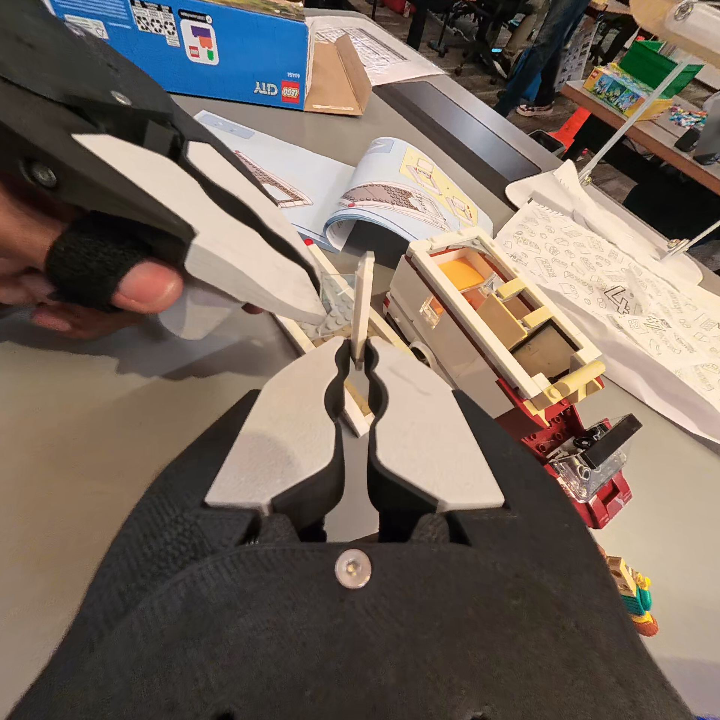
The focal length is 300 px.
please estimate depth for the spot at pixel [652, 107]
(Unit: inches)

43.5 inches.

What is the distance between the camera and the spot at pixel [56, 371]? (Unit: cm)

About 17.3 centimeters from the camera.

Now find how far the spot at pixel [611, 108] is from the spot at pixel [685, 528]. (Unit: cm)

~159.4 centimeters

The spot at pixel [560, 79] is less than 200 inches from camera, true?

Yes

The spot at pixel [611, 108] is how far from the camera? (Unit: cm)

114.1 centimeters or so.

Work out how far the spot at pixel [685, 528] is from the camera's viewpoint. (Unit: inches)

Its depth is about 8.1 inches.

